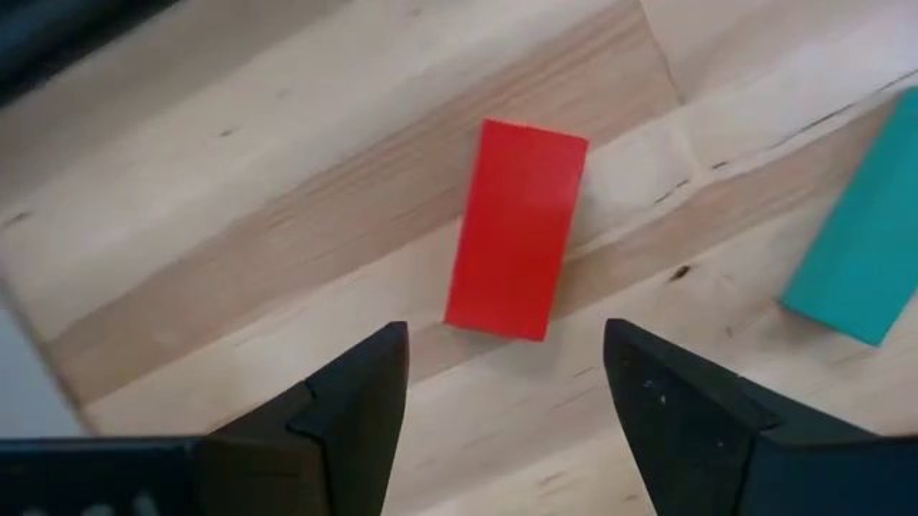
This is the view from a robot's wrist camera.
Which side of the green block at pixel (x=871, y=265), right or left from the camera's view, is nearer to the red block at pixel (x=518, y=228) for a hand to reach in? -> Left.
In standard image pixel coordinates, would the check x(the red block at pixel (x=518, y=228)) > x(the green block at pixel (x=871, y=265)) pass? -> No.
